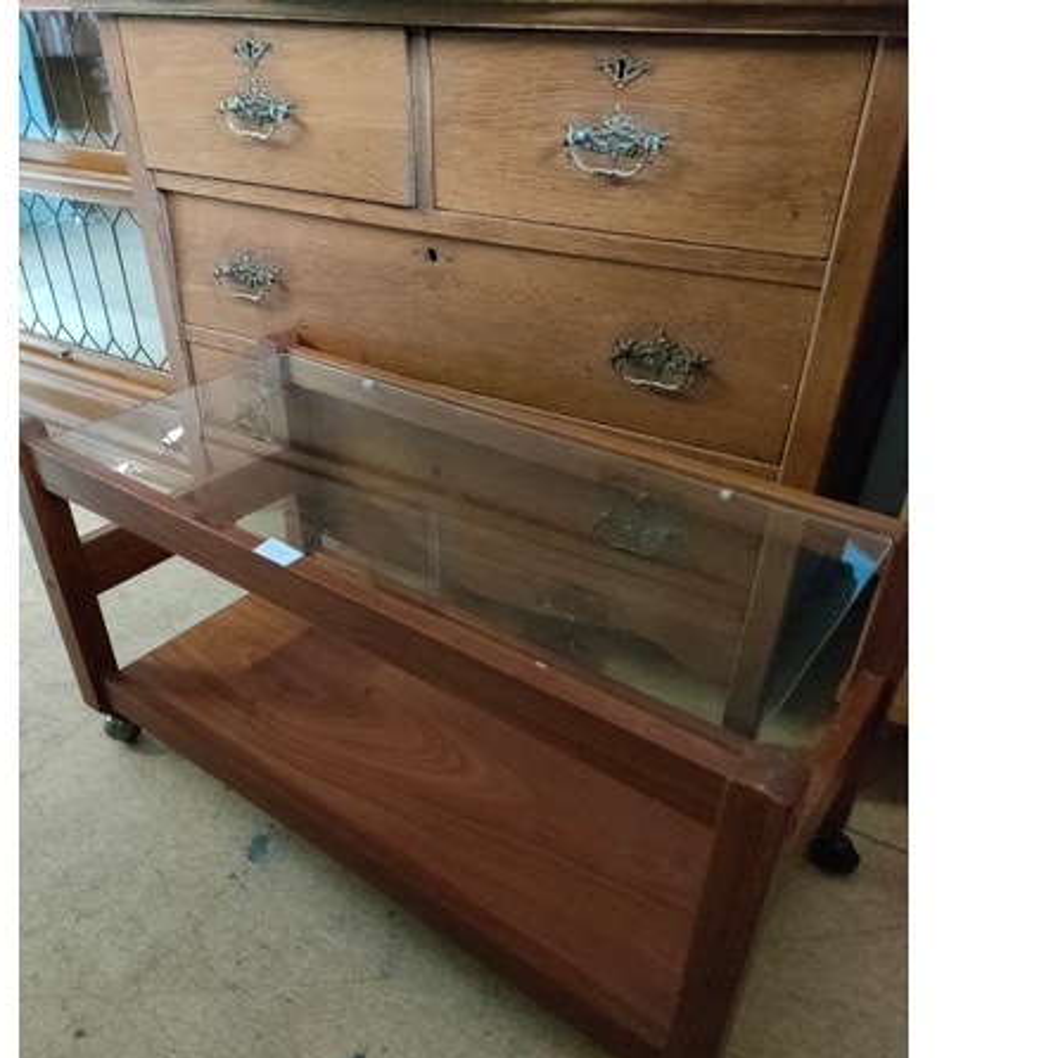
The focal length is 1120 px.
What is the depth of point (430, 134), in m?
1.049
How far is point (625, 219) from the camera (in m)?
0.984
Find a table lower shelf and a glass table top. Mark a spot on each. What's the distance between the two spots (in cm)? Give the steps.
Table lower shelf: at (442, 812), depth: about 105.1 cm
Glass table top: at (520, 532), depth: about 111.2 cm
Gap in the image plane: about 27.6 cm
Depth gap = 111.2 - 105.1 = 6.1 cm
Distance = sqrt(gap in the image plane^2 + depth gap^2) = sqrt(27.6^2 + 6.1^2) = 28.3 cm
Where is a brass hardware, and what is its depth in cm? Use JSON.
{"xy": [613, 145], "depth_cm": 95.5}
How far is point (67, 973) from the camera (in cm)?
101.3
